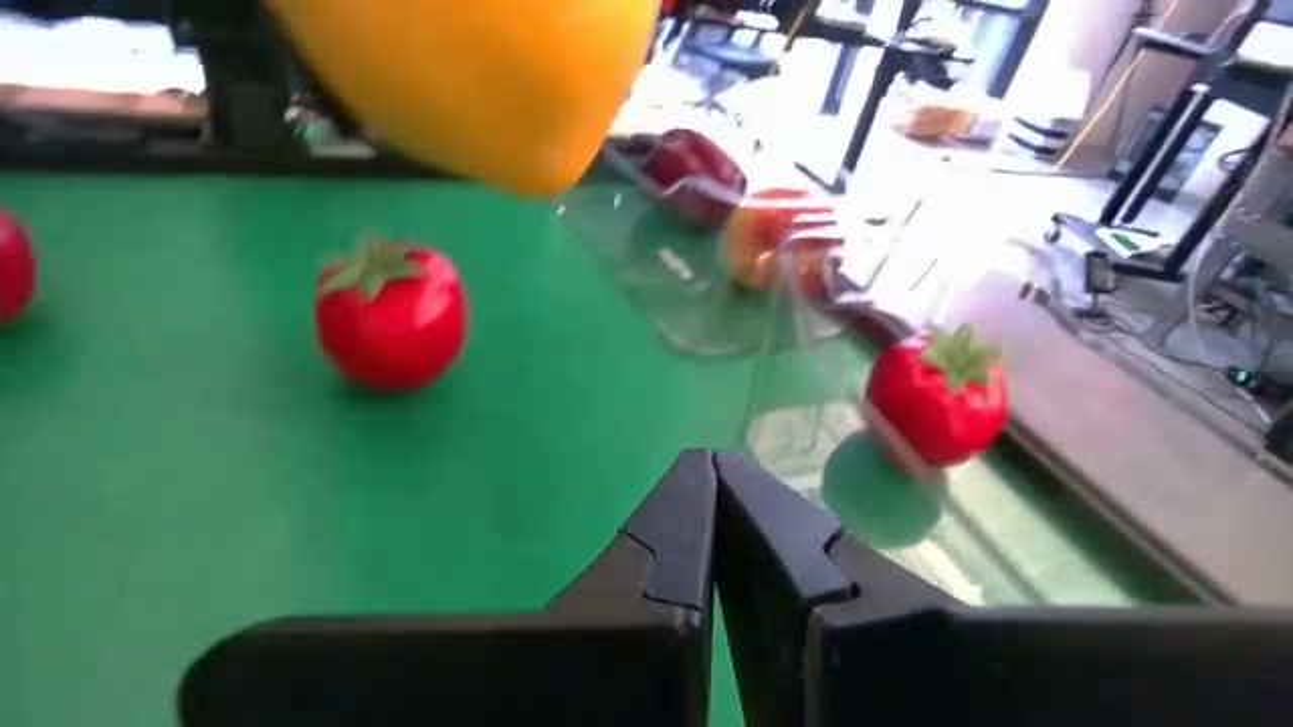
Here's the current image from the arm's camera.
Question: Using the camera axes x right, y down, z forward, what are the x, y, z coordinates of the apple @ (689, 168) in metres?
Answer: 0.023, -0.149, 0.493

